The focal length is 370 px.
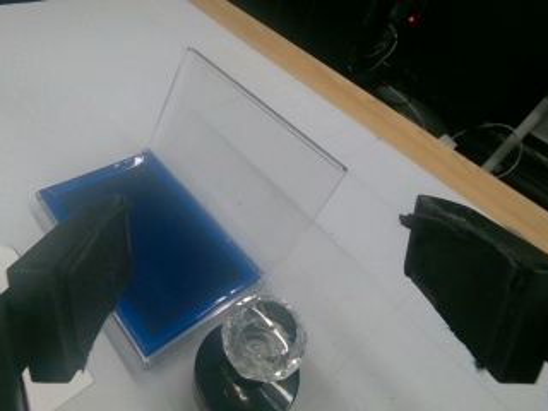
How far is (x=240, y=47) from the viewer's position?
461 mm

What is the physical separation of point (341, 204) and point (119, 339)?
7.77 inches

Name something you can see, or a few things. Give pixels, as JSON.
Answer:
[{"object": "faceted clear knob", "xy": [254, 355]}]

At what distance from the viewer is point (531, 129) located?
4.815ft

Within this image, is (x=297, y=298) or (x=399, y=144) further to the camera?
(x=399, y=144)

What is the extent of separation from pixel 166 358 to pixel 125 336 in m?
0.025

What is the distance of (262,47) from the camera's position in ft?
1.653

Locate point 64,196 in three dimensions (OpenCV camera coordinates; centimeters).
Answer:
(-13.8, -0.6, 23.2)

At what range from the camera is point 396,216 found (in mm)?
320

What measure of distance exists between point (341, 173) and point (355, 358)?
11.2cm

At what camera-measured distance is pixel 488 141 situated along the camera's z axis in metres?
1.610

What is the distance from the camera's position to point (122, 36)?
16.22 inches

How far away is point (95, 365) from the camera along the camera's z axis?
0.184m

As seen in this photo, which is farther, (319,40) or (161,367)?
(319,40)

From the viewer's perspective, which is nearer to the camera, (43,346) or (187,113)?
(43,346)

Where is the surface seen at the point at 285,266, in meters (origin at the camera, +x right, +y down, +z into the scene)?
(0.007, 0.042, 0.258)

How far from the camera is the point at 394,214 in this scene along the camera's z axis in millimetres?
320

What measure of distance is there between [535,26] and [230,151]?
1.594 metres
